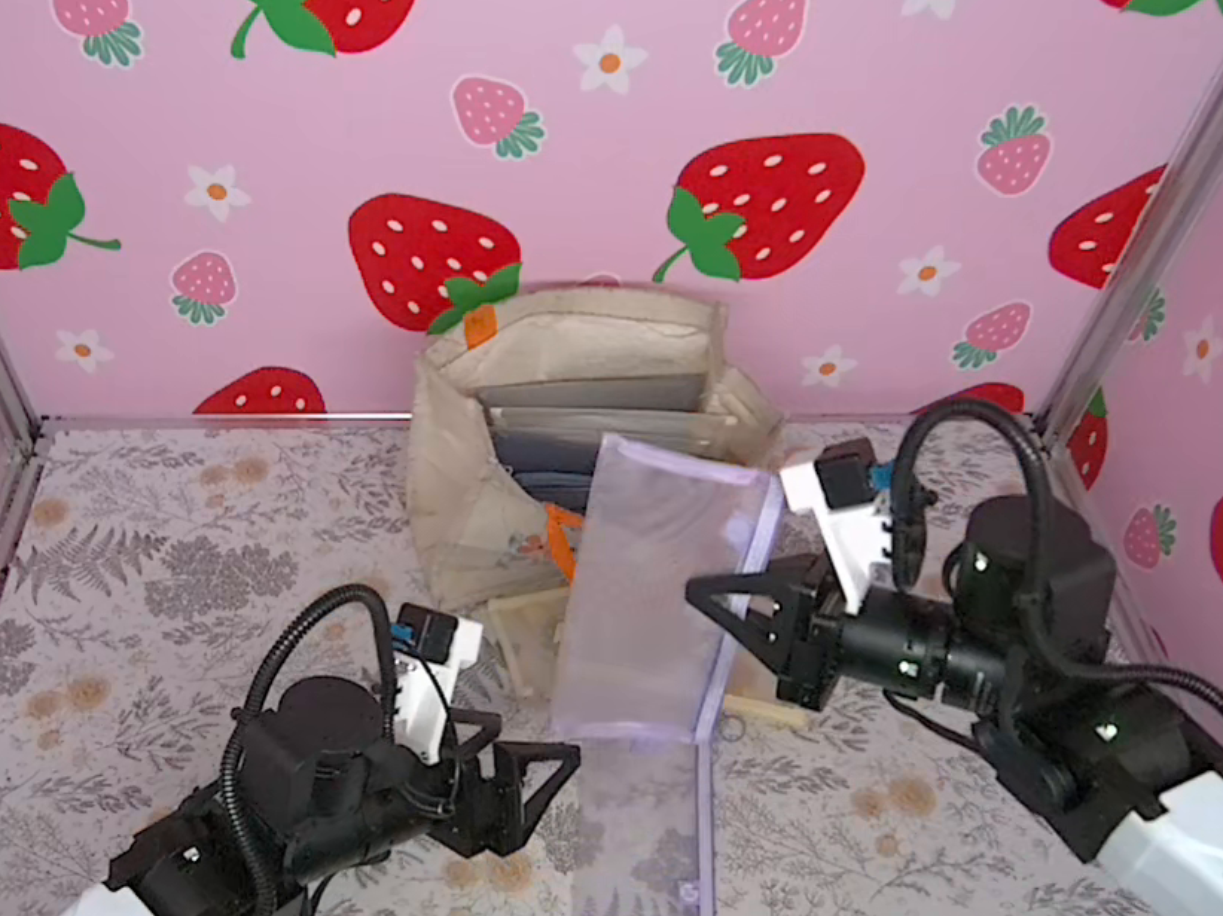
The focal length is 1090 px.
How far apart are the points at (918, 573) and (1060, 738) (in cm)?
13.5
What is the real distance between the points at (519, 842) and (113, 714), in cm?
50.3
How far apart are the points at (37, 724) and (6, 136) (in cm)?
54.3
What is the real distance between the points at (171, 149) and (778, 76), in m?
0.563
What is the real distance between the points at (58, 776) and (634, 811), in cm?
51.0
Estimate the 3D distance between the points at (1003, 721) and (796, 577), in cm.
13.3
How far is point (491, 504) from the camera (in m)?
0.946
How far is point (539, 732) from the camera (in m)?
0.992
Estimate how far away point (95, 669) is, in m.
1.036
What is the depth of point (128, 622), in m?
1.071
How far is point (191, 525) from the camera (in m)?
1.149
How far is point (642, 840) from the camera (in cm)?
93.0
